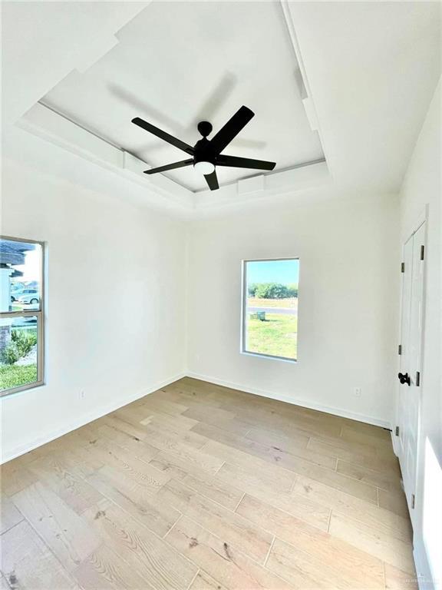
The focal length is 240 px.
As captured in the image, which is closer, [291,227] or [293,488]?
[293,488]

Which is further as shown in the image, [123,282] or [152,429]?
[123,282]

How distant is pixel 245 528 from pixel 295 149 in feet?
10.7

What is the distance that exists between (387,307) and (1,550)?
385 cm

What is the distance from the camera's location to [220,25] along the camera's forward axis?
1.29 m

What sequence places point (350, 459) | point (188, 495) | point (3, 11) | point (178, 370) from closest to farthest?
point (3, 11), point (188, 495), point (350, 459), point (178, 370)

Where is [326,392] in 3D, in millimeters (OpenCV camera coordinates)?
(1412, 1299, 3176)

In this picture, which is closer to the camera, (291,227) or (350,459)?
(350,459)

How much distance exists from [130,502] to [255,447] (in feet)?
4.03

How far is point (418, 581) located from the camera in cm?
129

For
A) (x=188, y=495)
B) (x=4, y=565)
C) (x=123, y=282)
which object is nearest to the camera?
(x=4, y=565)

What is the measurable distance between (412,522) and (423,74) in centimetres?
269

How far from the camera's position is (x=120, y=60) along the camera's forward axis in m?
1.51

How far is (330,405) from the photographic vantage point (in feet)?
10.3

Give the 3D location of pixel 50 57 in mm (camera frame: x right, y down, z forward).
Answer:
(-915, -1273, 1272)

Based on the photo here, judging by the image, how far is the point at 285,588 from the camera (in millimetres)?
1280

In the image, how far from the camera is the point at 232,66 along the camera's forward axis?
1525 mm

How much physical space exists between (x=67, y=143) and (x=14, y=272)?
1.32 m

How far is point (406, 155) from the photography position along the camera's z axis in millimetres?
2014

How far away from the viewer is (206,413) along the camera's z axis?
3.11 meters

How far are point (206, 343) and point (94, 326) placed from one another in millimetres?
1877

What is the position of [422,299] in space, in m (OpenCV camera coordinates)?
(1.27, 0.03, 1.50)

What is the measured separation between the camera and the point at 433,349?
125 centimetres
